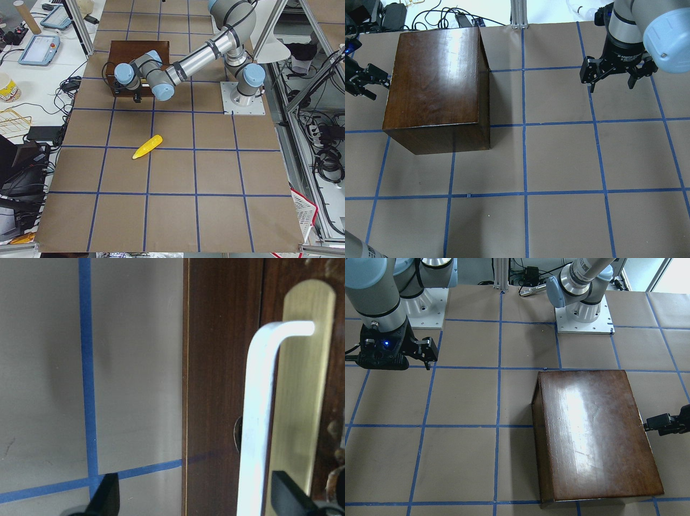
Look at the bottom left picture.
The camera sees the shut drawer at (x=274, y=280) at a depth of 6.0 inches.
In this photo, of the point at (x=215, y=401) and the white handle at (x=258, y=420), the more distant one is the point at (x=215, y=401).
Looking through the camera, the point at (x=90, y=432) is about 9.9 inches away.
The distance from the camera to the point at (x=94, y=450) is 10.1 inches.
